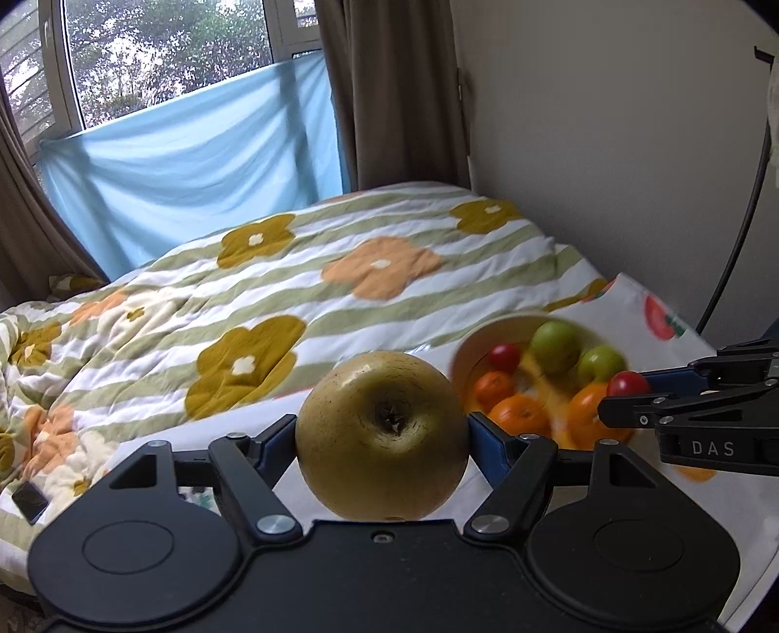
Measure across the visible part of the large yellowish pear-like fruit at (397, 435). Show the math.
Real size ≈ 6.0 cm
Endpoints: (295, 438), (468, 434)
Apparent size = √((468 − 295)² + (438 − 434)²) = 173 px
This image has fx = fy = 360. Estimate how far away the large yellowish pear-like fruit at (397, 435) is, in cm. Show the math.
Depth = focal length × real size ÷ apparent size = 360 × 6.0 ÷ 173 = 12.5 cm
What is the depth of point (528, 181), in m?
1.117
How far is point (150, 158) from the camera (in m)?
1.121
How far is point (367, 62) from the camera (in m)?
1.053
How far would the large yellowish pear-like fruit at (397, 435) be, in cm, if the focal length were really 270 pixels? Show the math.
Depth = focal length × real size ÷ apparent size = 270 × 6.0 ÷ 173 = 9.4 cm
